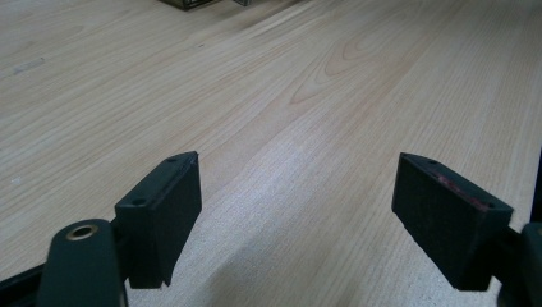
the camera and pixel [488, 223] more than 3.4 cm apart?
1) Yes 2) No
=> 1
